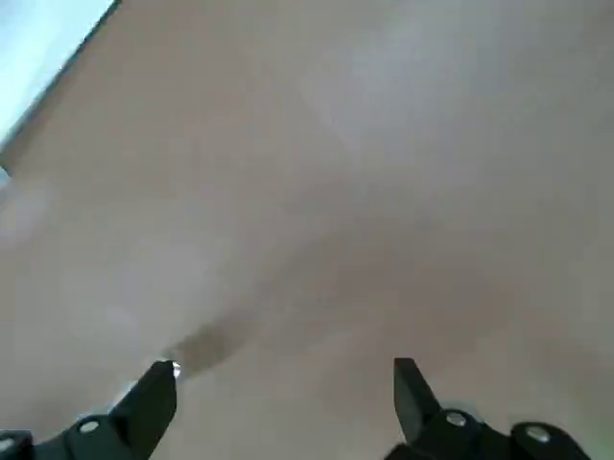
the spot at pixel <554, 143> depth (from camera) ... 453 millimetres
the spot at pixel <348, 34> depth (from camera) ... 453 millimetres
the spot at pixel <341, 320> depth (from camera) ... 547 millimetres
